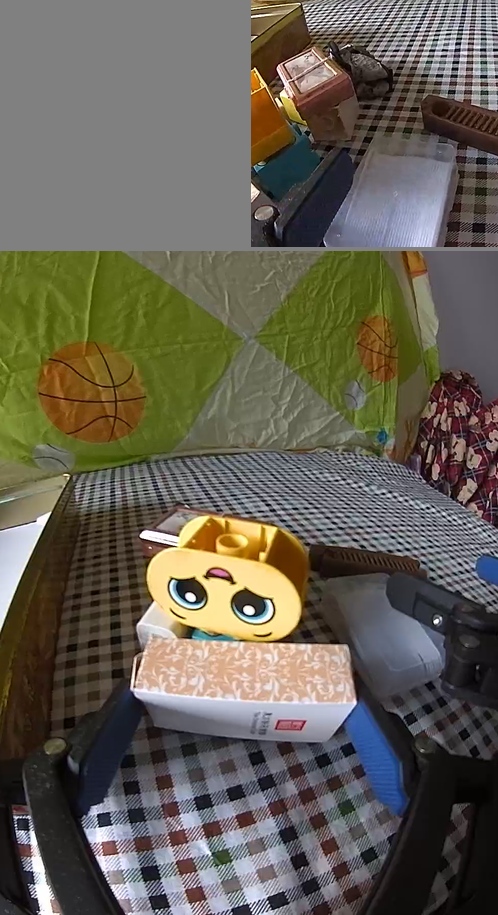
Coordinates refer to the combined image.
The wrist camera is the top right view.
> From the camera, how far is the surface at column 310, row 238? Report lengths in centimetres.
8.8 cm
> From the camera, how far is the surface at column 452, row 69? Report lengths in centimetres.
25.9 cm
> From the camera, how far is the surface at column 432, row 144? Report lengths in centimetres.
19.4 cm
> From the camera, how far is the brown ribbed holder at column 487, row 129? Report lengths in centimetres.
17.3 cm
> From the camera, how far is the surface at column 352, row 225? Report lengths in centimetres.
14.1 cm
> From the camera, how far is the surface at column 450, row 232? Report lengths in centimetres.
14.2 cm
